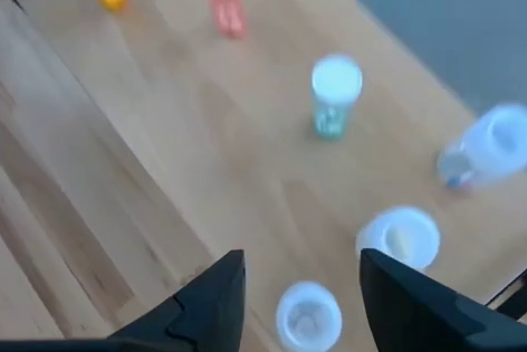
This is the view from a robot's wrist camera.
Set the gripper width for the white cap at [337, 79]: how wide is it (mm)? 26
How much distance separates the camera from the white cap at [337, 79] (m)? 0.189
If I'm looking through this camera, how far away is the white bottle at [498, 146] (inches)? 7.1
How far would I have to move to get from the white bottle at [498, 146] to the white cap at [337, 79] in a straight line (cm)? 8.8
